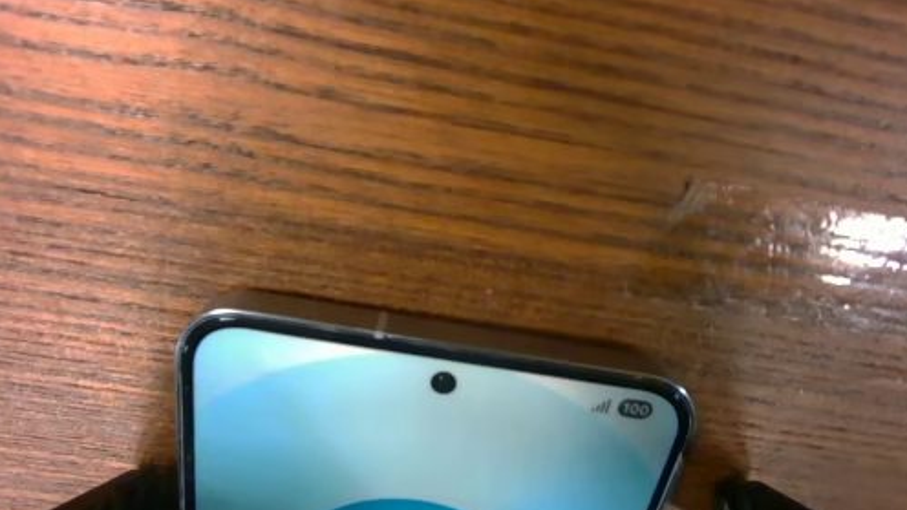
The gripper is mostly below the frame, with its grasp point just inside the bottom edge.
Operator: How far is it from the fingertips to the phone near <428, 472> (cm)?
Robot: About 1.1 cm from the phone near <428, 472>.
